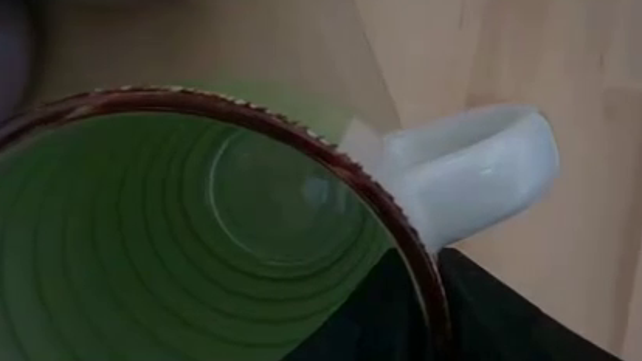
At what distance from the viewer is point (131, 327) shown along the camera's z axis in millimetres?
130

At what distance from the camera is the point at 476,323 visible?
0.071 meters

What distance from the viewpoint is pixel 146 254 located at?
13.5 centimetres

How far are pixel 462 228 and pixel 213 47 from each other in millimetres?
121

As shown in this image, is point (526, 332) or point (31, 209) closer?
point (526, 332)

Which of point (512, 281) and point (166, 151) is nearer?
point (166, 151)

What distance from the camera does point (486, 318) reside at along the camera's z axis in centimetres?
7.1

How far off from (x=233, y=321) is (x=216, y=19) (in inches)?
4.16

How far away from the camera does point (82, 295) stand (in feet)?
0.412

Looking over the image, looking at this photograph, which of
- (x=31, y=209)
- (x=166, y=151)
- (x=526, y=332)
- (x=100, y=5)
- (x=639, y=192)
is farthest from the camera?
(x=639, y=192)

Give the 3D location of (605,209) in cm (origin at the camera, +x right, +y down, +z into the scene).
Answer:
(19.7, 2.0, 32.6)

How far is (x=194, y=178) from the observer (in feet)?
0.472

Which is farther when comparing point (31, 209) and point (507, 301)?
point (31, 209)

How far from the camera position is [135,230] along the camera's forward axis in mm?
134

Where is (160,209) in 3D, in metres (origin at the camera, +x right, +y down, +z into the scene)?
(-0.042, 0.008, 0.138)

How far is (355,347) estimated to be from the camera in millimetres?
64

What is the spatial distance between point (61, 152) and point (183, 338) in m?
0.056

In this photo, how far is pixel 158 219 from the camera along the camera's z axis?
13.8cm

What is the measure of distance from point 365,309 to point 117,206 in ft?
0.256

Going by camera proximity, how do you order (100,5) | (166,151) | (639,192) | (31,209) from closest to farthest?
1. (31,209)
2. (166,151)
3. (100,5)
4. (639,192)

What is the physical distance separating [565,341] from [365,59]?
0.137 meters

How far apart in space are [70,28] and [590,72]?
11.96 inches

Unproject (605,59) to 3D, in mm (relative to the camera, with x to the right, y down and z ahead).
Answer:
(195, -83, 323)
